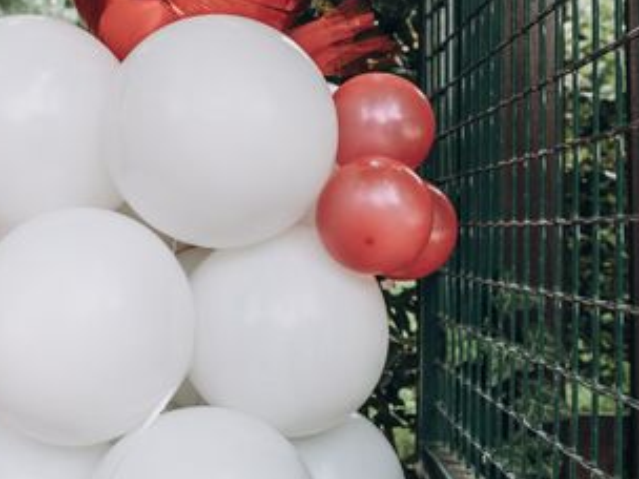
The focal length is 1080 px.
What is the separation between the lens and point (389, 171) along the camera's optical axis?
5.59 feet

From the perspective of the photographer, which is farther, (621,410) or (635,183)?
(635,183)

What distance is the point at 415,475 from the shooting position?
257cm

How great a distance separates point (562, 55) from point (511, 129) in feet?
1.30

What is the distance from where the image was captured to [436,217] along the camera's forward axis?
71.1 inches

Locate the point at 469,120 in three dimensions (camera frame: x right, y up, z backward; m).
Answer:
(0.29, 0.23, -2.16)

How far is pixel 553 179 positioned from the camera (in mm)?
1690

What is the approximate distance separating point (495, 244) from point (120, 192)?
0.74 m

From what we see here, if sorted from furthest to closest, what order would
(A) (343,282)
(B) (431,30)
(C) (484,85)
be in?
(B) (431,30), (C) (484,85), (A) (343,282)

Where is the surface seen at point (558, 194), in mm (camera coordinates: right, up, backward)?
(356, 69, -1672)

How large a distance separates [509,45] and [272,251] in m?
0.53

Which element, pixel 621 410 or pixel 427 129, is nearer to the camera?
pixel 621 410

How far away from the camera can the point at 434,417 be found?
2.44 m

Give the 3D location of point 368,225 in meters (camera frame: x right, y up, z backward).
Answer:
(0.07, 0.02, -1.66)

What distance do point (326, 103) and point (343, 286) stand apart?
293 millimetres

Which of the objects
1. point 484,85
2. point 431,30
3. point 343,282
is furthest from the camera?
point 431,30

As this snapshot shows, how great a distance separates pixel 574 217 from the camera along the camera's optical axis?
5.16 ft

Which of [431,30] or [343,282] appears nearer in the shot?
[343,282]

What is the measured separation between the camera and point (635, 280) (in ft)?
7.50

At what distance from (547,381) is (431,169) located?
21.0 inches

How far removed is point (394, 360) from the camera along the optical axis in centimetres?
252

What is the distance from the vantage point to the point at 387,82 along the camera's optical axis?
6.12 ft

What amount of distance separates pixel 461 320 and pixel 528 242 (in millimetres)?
430
